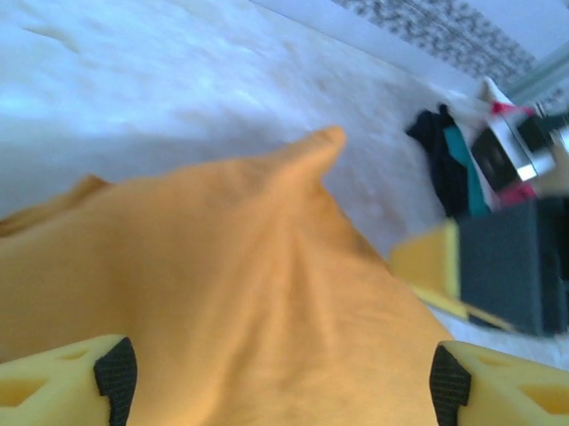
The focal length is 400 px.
Q: Please tell me the depth of the surface at (25, 380) as seen from the camera.
A: 7.1cm
Q: Which is closest to the camera between the surface at (123, 422) and the surface at (10, 266)?
A: the surface at (123, 422)
Q: Which of these two is further from the camera: the surface at (404, 76), the surface at (542, 121)?
A: the surface at (404, 76)
Q: What depth would a depth sensor at the camera report for the surface at (456, 336)?
A: 32.3cm
Q: What distance separates the surface at (425, 278) from the camera?
A: 18.1cm
